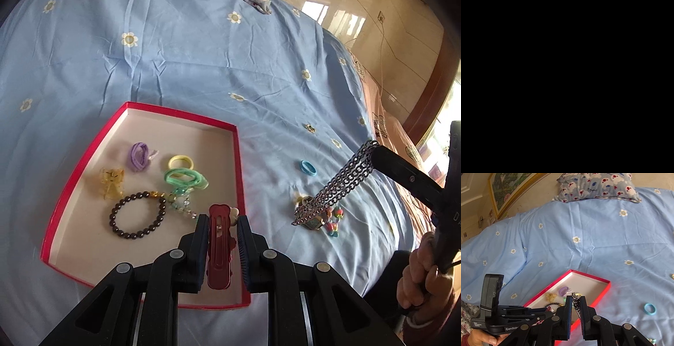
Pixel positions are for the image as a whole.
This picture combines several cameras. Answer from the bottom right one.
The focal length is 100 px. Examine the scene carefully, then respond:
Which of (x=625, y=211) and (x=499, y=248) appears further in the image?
(x=499, y=248)

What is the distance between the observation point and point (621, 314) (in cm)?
21.5

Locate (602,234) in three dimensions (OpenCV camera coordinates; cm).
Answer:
(19.6, -14.8, 53.7)

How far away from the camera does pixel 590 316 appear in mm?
76

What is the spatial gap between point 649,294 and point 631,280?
0.09m

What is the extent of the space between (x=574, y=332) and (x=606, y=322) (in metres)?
0.21

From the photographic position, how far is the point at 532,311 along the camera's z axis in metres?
0.20

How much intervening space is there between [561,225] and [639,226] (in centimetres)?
46.9

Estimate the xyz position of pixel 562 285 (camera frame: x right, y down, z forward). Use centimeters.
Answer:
(-2.1, 11.2, 43.0)

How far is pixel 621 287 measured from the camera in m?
0.30

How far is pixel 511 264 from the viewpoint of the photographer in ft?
2.59

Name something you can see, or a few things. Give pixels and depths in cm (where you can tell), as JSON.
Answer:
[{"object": "blue ring-shaped hair tie", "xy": [650, 309]}, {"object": "patterned pillow", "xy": [597, 184]}, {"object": "blue flowered bedsheet", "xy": [605, 241], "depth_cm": 52.8}]

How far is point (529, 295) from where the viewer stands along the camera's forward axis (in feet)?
1.51

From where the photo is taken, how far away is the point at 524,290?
52.7 cm

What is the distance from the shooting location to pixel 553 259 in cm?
69.2

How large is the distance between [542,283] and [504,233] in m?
0.74

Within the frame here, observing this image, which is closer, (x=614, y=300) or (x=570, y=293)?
(x=614, y=300)

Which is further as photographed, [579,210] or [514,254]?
[514,254]
